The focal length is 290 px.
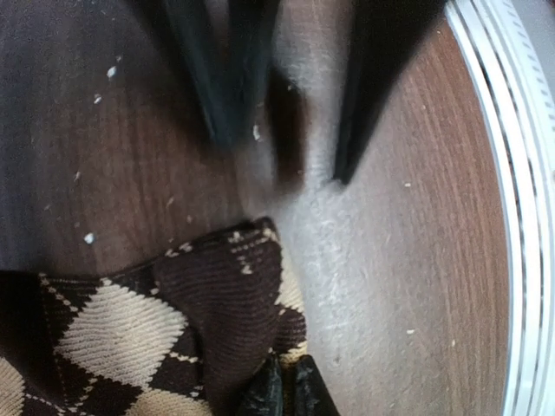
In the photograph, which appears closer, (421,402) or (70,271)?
(70,271)

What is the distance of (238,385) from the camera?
0.084 meters

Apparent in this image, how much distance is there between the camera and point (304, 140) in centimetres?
10.6

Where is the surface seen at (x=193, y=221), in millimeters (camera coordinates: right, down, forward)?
(-30, 2, 94)

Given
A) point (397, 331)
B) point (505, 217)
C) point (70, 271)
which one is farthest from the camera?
point (505, 217)

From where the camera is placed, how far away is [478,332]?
128 mm

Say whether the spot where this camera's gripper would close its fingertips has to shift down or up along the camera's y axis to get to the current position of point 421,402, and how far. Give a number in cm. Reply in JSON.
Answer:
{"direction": "down", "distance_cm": 4.1}

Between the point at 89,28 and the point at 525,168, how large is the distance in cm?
25.2

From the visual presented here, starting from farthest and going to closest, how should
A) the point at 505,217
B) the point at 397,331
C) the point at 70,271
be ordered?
the point at 505,217 > the point at 397,331 > the point at 70,271

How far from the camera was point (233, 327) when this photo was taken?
0.282 ft

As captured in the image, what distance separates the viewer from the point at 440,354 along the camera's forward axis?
12.0 centimetres

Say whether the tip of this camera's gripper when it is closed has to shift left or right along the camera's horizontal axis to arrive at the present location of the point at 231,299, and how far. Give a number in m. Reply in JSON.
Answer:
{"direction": "left", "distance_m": 0.018}

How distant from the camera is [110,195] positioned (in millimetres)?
86

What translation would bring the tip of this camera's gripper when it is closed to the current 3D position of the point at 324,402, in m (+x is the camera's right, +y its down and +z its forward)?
(0.009, -0.006, -0.029)

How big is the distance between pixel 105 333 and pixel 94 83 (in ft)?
0.293

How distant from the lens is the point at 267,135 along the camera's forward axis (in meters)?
0.102

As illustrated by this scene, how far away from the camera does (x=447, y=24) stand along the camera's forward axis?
0.137 metres

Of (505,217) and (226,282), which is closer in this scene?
(226,282)

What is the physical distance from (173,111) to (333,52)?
0.071 m

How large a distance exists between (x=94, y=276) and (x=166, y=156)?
4.8 centimetres

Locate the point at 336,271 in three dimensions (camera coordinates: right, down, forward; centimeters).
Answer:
(1.9, 2.0, 10.6)

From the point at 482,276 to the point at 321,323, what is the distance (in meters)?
0.096

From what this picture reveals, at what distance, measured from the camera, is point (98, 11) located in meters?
0.085

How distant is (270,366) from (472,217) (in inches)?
4.70

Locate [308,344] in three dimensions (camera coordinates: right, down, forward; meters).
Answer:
(0.009, 0.047, 0.101)

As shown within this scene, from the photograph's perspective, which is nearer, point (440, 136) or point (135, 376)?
point (135, 376)

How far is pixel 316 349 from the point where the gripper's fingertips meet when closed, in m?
0.015
